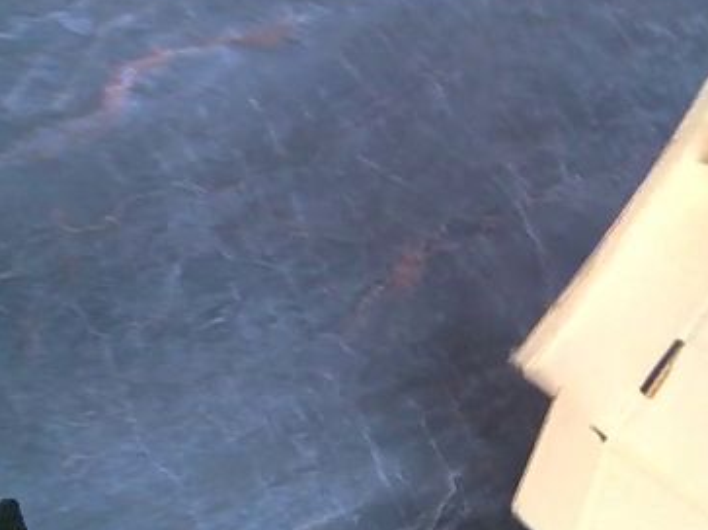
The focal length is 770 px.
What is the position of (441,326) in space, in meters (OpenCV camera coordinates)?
(0.031, 0.021, 0.269)

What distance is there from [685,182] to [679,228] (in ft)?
0.045

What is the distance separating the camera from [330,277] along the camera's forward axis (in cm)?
25.7

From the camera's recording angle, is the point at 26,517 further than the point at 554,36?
No

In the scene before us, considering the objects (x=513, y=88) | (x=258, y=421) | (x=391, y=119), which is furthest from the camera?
(x=513, y=88)

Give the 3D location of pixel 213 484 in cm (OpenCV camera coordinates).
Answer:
(-4.0, 6.2, 21.7)

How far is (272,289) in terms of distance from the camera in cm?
24.6

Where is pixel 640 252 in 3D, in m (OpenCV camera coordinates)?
(0.081, -0.004, 0.216)

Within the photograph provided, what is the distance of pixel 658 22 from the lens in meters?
0.393

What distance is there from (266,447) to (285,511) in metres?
0.019

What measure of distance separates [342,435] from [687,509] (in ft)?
0.380

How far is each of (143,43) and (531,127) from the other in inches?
6.35

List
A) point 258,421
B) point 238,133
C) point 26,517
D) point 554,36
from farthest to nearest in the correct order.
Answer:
point 554,36
point 238,133
point 258,421
point 26,517

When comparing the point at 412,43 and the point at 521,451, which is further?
the point at 412,43

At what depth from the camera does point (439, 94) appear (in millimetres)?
308

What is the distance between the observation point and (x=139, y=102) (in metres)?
0.250

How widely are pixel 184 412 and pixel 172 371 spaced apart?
1.2 cm

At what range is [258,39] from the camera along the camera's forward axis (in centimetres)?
27.9

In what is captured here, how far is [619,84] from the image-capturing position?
0.360 meters

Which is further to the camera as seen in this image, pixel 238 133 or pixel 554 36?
pixel 554 36

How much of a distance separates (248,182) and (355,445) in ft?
0.304

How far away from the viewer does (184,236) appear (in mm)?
240

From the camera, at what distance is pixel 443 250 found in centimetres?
28.1
